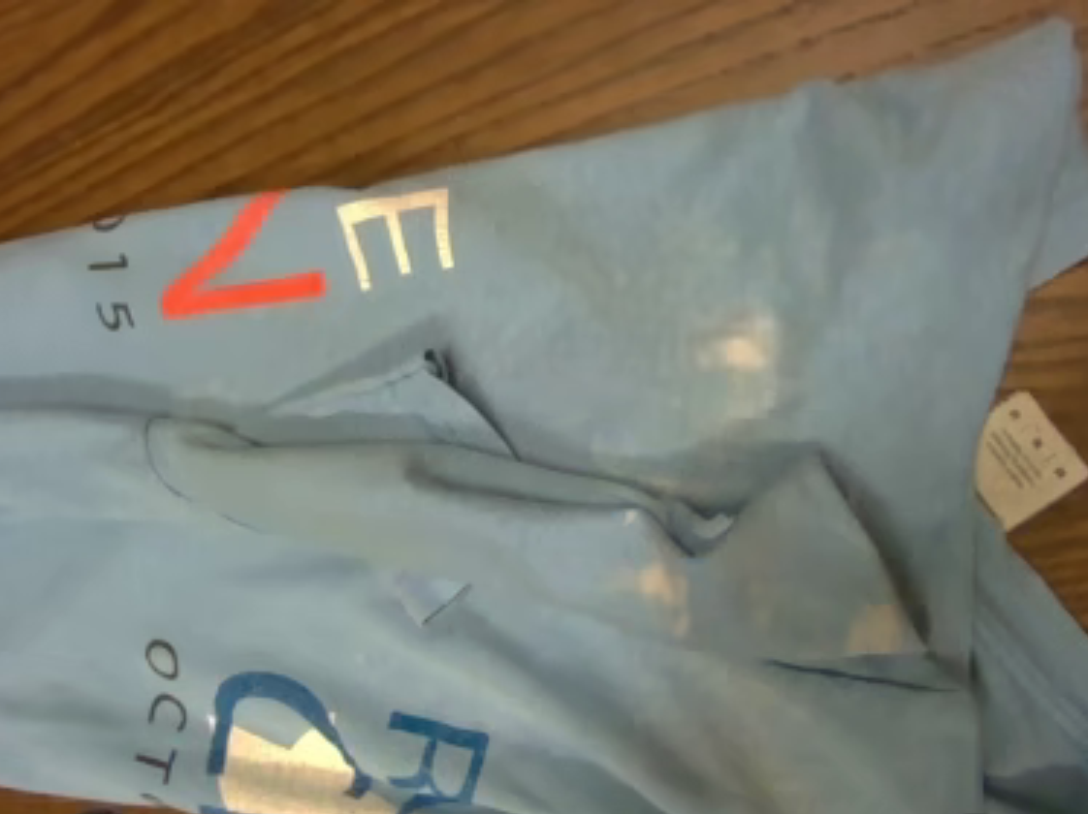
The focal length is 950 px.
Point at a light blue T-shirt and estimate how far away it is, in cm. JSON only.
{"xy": [397, 513], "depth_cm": 24.8}
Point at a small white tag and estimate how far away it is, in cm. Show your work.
Location: (1028, 466)
Edge pixels: (981, 489), (1057, 430)
Size in pixels = sqrt((1057 - 981)^2 + (489 - 430)^2) = 96 px
Real size ≈ 2.2 cm
Distance = focal length * real size / size in pixels = 950 * 2.2 / 96 = 21.8 cm
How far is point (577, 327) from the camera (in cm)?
23.5
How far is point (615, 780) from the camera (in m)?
0.261
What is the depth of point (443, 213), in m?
0.244
